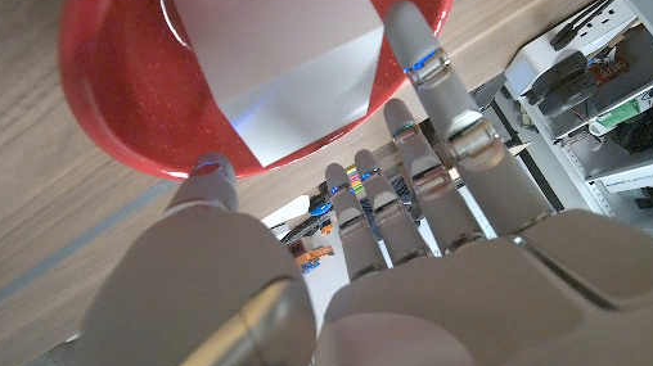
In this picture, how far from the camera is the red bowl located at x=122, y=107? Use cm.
It's about 11.7 cm away.
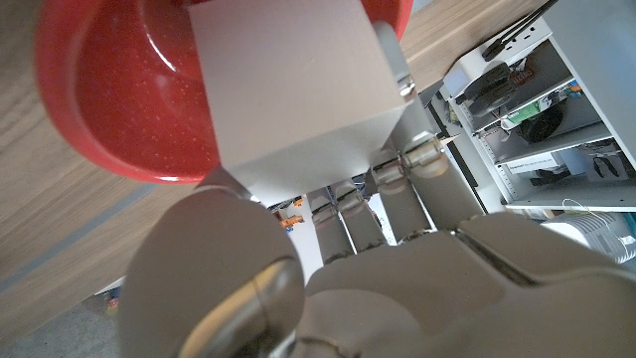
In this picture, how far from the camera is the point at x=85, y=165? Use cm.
It's about 16.8 cm away.
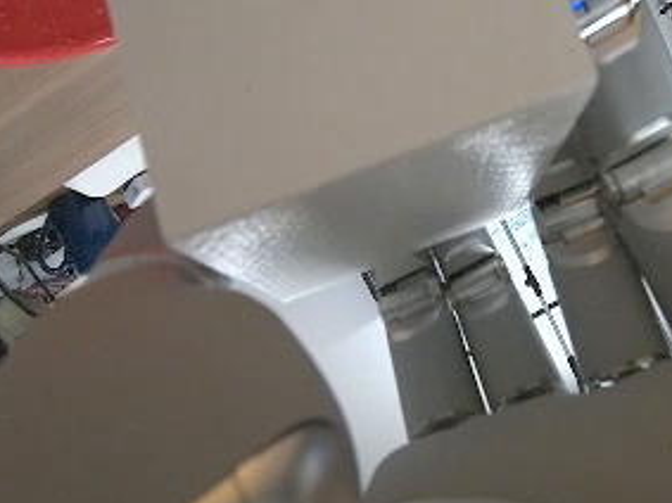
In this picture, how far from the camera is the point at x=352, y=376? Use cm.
It's about 238.1 cm away.
